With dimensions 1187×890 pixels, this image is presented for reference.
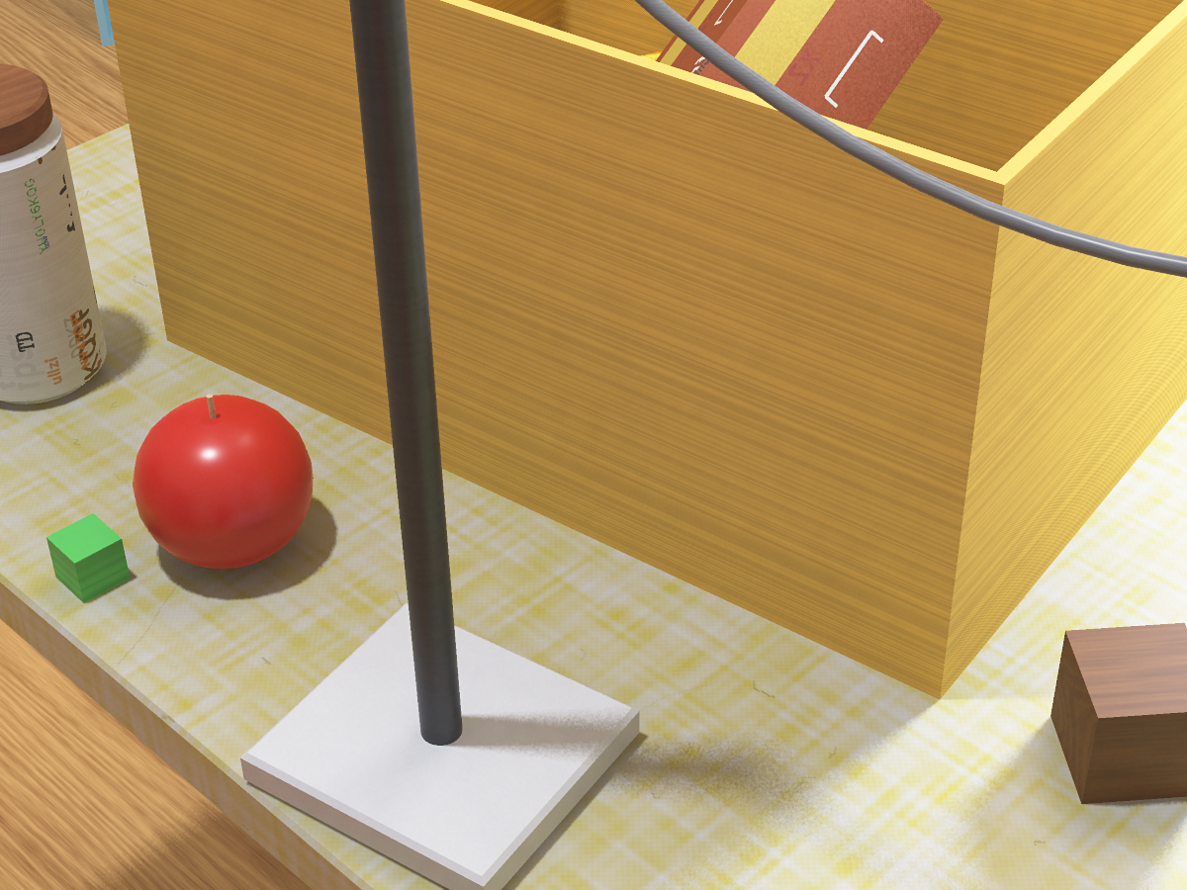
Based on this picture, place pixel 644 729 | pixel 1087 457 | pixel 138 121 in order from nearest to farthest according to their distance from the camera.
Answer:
1. pixel 644 729
2. pixel 1087 457
3. pixel 138 121

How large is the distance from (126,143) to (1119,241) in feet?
1.857

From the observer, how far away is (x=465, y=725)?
0.730 metres

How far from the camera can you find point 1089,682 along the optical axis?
703 millimetres

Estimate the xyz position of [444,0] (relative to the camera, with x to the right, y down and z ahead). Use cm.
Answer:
(-5.2, -15.7, 72.3)

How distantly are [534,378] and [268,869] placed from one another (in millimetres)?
776

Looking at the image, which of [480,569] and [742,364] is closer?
[742,364]

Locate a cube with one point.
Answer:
(88, 558)

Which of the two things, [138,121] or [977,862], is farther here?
[138,121]

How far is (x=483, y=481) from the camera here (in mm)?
855

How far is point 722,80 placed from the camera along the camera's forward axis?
0.828m

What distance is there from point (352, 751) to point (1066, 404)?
28.8cm

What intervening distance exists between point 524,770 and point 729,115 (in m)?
0.235

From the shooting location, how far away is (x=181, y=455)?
781 mm

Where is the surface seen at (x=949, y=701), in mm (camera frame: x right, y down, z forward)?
(131, 94, 756)

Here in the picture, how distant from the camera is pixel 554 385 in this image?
2.609ft

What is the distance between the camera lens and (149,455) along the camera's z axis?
0.790 meters

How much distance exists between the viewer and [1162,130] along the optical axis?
28.72 inches
